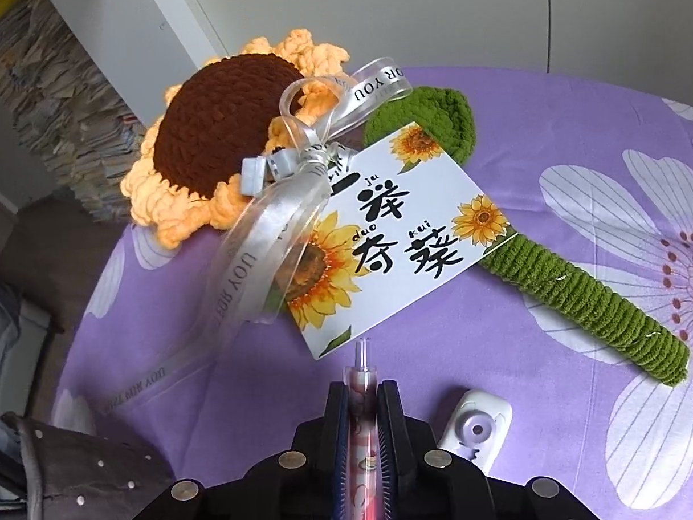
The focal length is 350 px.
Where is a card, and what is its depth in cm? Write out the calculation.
Location: (403, 223)
Endpoints: (288, 287), (467, 176)
Apparent size = √((467 − 288)² + (287 − 176)²) = 211 px
True size ≈ 10.5 cm
Depth = focal length × true size / apparent size = 350 × 10.5 / 211 = 17.4 cm
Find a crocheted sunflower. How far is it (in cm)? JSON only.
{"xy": [220, 120], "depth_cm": 19.5}
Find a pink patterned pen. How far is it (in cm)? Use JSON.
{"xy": [359, 377], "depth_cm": 11.7}
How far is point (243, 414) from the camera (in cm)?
17.5
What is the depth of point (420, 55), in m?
0.439
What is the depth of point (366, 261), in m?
0.165
